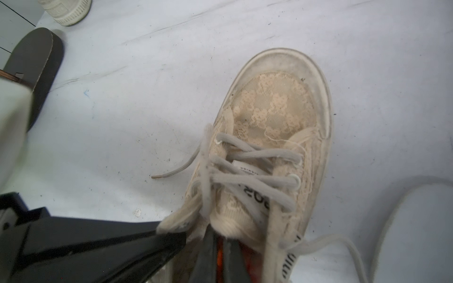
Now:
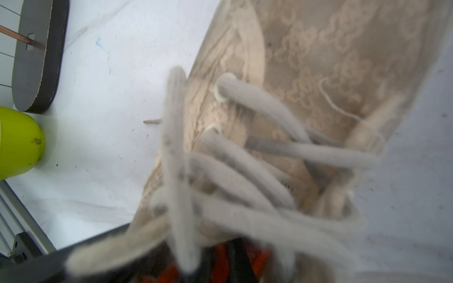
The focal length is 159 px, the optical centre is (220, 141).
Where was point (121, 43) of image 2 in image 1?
[106, 98]
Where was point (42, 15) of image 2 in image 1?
[36, 61]
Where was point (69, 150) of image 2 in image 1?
[37, 179]
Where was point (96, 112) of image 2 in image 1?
[74, 148]
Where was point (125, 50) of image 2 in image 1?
[110, 104]
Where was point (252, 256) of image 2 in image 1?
moved
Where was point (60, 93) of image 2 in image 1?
[38, 126]
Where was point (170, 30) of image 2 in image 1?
[147, 98]
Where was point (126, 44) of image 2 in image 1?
[111, 100]
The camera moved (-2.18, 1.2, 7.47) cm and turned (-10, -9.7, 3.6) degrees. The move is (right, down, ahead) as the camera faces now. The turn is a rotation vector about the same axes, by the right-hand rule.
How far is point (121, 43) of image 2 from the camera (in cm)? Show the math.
Match in image 1: (106, 98)
Lens distortion: small, but non-square pixels can throw off triangulation
Depth ≈ 19.6 cm
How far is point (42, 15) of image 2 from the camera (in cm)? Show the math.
Match in image 1: (36, 61)
Lens distortion: small, but non-square pixels can throw off triangulation
Depth ≈ 25.0 cm
